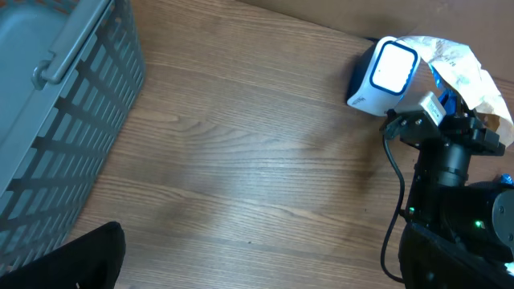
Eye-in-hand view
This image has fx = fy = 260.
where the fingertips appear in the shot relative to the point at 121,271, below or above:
above
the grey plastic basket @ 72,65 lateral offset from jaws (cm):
13.7 to the left
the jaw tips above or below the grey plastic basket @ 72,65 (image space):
below
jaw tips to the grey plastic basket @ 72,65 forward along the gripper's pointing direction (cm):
12.7
